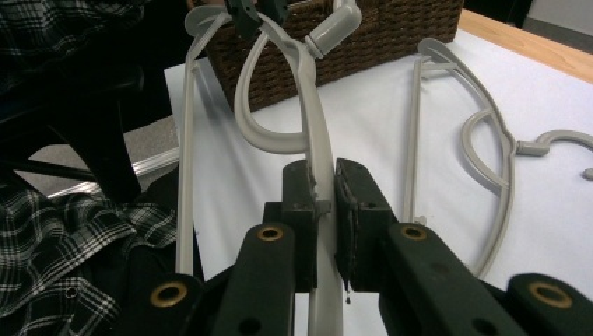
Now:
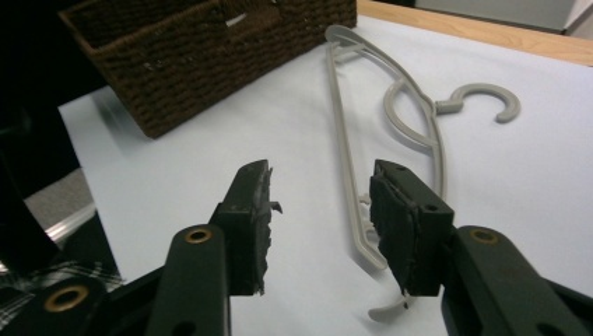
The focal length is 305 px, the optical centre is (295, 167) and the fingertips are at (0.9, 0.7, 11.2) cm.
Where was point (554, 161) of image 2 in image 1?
out of view
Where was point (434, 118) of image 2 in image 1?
[511, 157]
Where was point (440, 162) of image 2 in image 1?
[505, 204]
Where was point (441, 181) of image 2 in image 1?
[502, 222]
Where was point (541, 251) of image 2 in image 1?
out of view
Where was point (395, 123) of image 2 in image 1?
[468, 154]
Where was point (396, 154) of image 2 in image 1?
[463, 185]
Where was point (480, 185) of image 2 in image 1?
[543, 237]
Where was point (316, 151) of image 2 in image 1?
[383, 163]
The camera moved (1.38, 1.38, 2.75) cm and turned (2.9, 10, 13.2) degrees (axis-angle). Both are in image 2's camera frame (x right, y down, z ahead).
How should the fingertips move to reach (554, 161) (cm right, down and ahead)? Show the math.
Same point in image 1: out of view, so can't triangulate
Depth by eye ≈ 26.1 cm
Right of the camera ≈ 22.4 cm
Down from the camera ≈ -0.5 cm
From the fingertips = (right, down, depth) - fingertips = (22.4, -0.5, 26.1) - (0.9, 0.7, 11.2) = (21.5, -1.2, 14.9) cm
Between the fingers? no
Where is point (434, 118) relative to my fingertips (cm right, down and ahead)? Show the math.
Same point in image 1: (511, 157)
Lens distortion: small
Corrected for the turn = (511, 157) rotated by (-2.9, -10, -13.2) degrees = (434, 134)
Disparity in y = 134 - 118 = 16 px
Pixels from centre = 134 - 167 = -33 px
Depth = (focal length × move down - pixels from centre × move ahead) / disparity = (305 × 1.38 - (-33) × 2.75) / 16 = (420.9 - (-90.75)) / 16 = 511.65 / 16 = 32.0 cm
Right of the camera = (x - centre x) × depth / focal length = (434 - 295) × 32.0 / 305 = 14.6 cm
Down from the camera = (y - centre y) × depth / focal length = (118 - 167) × 32.0 / 305 = -5.1 cm
From the fingertips = (right, down, depth) - fingertips = (14.6, -5.1, 32.0) - (0.9, 0.7, 11.2) = (13.7, -5.8, 20.8) cm
Between the fingers? no
